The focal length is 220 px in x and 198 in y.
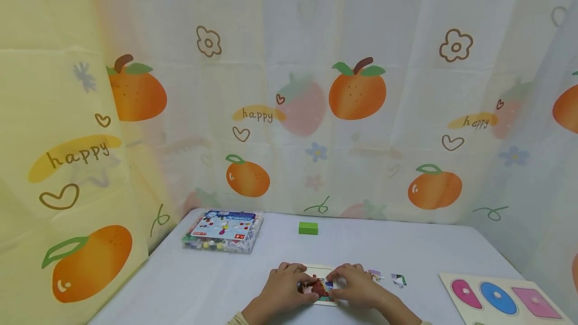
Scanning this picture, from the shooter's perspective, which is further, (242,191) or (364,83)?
(242,191)

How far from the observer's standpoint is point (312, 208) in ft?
2.504

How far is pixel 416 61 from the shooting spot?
0.544 metres

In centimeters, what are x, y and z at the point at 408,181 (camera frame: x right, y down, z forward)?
(36.1, 6.5, 69.2)

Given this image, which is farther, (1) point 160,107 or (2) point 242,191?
(2) point 242,191

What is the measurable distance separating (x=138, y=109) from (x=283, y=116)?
383mm

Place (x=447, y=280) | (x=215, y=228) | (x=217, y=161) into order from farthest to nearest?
1. (x=217, y=161)
2. (x=215, y=228)
3. (x=447, y=280)

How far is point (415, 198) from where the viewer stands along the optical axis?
2.366ft

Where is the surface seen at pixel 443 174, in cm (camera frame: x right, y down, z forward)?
(46.0, 4.0, 67.2)

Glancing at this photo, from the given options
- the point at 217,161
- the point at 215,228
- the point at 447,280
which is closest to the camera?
the point at 447,280

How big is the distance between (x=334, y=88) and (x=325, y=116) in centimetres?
8.5

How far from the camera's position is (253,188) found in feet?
2.482

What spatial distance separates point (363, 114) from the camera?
1.989ft

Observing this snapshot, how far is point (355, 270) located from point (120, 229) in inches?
21.41

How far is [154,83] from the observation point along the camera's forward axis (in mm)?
564

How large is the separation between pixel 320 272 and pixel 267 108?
0.511m

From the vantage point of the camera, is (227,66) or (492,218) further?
(492,218)

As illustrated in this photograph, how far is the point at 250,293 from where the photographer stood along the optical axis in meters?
0.528

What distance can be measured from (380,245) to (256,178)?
45.5 centimetres

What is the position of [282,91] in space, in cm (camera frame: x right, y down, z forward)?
(-3.2, -21.2, 58.6)

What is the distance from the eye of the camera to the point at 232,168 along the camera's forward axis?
0.739m

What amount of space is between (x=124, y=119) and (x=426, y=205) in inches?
37.34

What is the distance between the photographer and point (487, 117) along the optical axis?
59.5 centimetres
